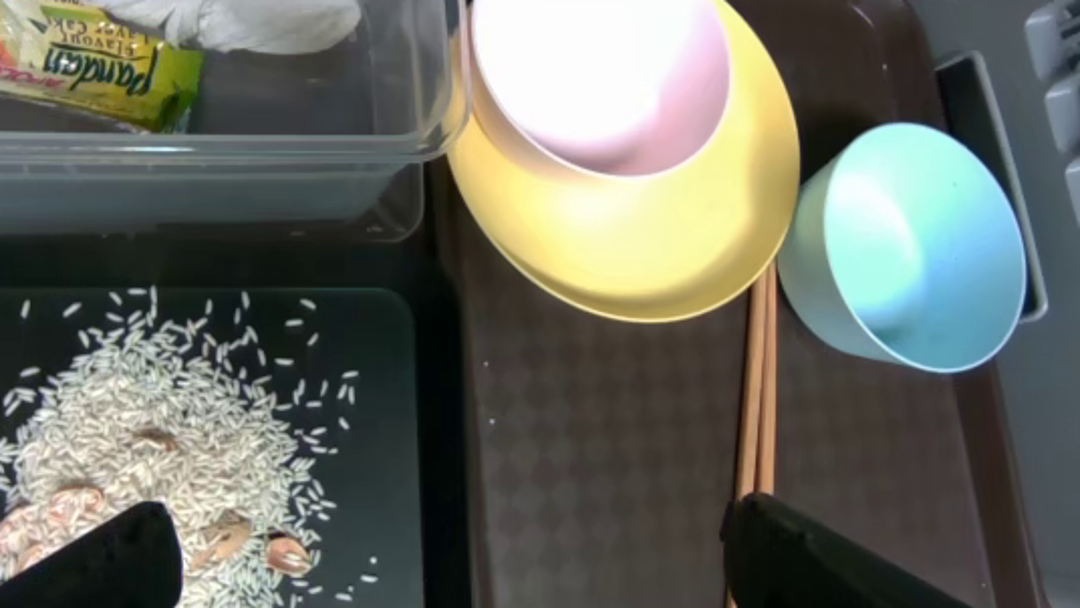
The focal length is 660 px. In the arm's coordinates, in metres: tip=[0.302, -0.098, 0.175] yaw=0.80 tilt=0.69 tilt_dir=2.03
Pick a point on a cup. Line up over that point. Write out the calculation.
Cup: at (599, 37)
Where the gripper would land: (324, 463)
Error right in the image ≈ 0.125 m
Error up in the image ≈ 0.208 m
Image right, in the arm's axes = (cos(yaw), sin(yaw)) = (cos(0.80), sin(0.80)) = (0.697, 0.717)
Image up, in the arm's axes = (-sin(yaw), cos(yaw)) = (-0.717, 0.697)
Move = error right × image right + error up × image up = 0.125 × (0.697, 0.717) + 0.208 × (-0.717, 0.697) = (-0.062, 0.235) m
New position = tip + move = (0.302, -0.098) + (-0.062, 0.235) = (0.240, 0.137) m
Length of the move = √((-0.062)² + 0.235²) = 0.243 m
Lined up to begin with (within 0.02 m)? 0.243 ≥ 0.02, so no
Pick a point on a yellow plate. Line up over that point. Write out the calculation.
Yellow plate: at (645, 250)
Where the gripper would land: (324, 463)
Error right in the image ≈ 0.145 m
Error up in the image ≈ 0.099 m
Image right, in the arm's axes = (cos(yaw), sin(yaw)) = (cos(0.80), sin(0.80)) = (0.697, 0.717)
Image up, in the arm's axes = (-sin(yaw), cos(yaw)) = (-0.717, 0.697)
Move = error right × image right + error up × image up = 0.145 × (0.697, 0.717) + 0.099 × (-0.717, 0.697) = (0.030, 0.173) m
New position = tip + move = (0.302, -0.098) + (0.030, 0.173) = (0.332, 0.075) m
Length of the move = √(0.030² + 0.173²) = 0.176 m
Lined up to begin with (within 0.02 m)? 0.176 ≥ 0.02, so no
